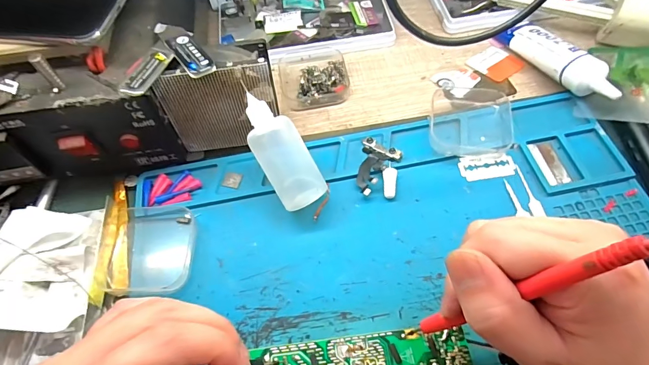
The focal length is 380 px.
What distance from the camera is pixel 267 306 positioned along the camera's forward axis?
258 mm

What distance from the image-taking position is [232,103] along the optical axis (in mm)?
279

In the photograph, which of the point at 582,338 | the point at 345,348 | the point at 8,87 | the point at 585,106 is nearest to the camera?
the point at 582,338

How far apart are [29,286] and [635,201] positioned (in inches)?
17.07

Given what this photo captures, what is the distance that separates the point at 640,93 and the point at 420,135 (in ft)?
0.59

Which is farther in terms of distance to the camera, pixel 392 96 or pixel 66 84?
pixel 392 96

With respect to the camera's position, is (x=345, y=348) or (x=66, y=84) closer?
(x=345, y=348)

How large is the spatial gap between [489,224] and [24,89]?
0.972 ft

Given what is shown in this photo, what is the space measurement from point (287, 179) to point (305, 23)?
0.21 meters

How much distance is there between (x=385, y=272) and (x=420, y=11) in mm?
298

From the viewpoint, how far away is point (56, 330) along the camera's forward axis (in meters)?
0.26

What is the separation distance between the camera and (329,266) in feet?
0.89

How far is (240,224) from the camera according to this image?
28.9 centimetres

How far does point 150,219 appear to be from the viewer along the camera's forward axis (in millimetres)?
291

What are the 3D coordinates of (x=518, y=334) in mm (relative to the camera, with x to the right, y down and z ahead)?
(75, 59, 149)

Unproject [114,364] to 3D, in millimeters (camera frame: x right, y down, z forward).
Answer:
(-82, 71, 150)

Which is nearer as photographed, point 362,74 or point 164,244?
point 164,244

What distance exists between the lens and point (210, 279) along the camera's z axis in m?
0.27

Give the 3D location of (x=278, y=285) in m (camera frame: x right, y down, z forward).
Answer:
(-0.032, 0.071, 0.265)

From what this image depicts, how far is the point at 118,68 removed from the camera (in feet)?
0.86

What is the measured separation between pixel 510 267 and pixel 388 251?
0.12 m

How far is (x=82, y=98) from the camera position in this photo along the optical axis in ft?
0.82

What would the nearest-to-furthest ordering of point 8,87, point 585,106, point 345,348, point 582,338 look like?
1. point 582,338
2. point 345,348
3. point 8,87
4. point 585,106
